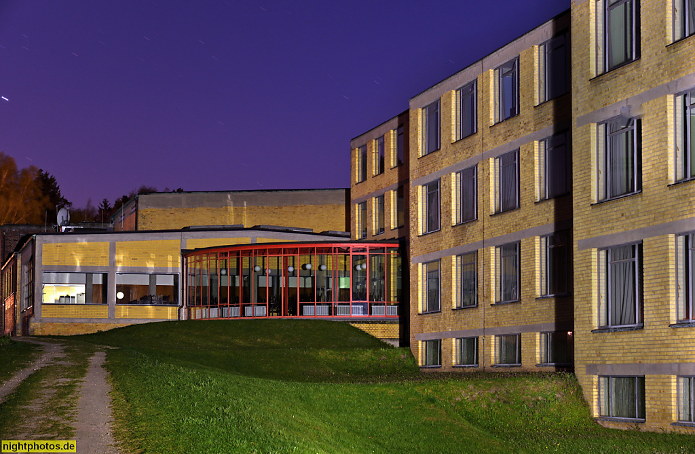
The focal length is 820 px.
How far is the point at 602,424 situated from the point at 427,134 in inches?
639

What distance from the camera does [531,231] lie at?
26875mm

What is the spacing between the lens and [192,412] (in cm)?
1452

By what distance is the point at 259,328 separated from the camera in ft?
121

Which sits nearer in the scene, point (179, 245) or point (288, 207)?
point (179, 245)

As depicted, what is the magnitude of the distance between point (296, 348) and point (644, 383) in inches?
615

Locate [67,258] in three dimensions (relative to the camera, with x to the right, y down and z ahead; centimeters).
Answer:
(-1607, 183, 4694)

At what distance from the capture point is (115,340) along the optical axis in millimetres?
32812

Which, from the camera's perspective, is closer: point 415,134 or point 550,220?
point 550,220

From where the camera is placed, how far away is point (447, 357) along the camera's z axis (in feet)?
103

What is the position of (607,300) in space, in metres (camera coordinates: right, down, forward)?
(6.78, 1.91, 21.36)

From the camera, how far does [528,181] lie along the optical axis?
27281 mm

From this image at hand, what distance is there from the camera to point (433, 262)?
109ft

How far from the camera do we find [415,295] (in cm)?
3425

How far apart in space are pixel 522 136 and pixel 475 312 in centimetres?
667

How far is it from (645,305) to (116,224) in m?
61.2

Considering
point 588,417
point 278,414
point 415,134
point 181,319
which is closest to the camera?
point 278,414

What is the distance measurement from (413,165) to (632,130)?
1451 cm

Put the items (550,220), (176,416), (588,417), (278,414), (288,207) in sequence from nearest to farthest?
(176,416) < (278,414) < (588,417) < (550,220) < (288,207)

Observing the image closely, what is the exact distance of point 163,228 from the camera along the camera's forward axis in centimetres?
6153

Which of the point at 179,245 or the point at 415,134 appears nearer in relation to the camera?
the point at 415,134

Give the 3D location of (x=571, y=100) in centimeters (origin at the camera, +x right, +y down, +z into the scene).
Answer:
(654, -370, 2383)

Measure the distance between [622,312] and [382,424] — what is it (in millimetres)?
6750
